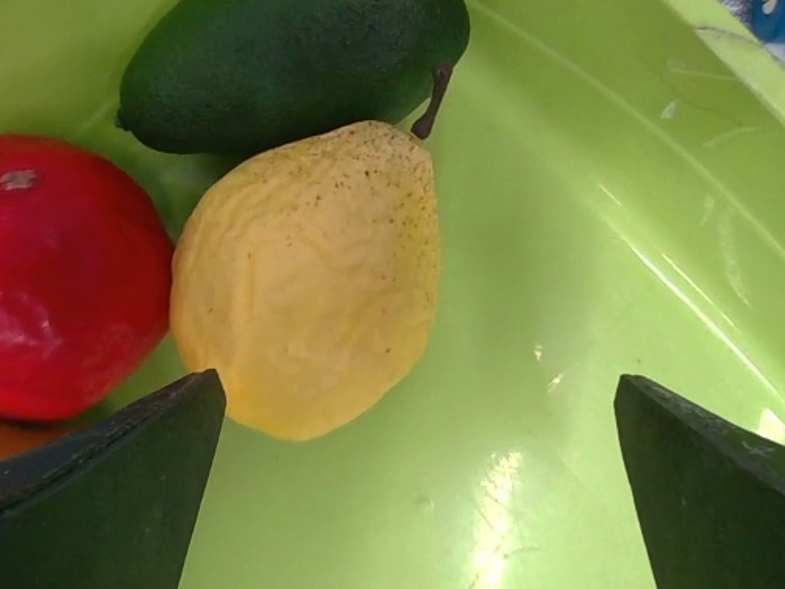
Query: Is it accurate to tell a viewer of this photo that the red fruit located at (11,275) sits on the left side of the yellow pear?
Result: yes
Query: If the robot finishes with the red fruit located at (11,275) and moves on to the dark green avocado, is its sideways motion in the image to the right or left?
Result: right
